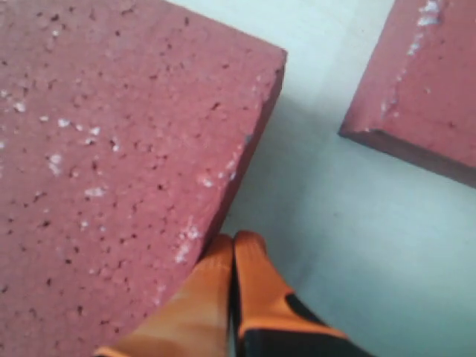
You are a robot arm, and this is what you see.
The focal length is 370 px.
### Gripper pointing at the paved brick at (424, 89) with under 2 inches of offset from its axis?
Nope

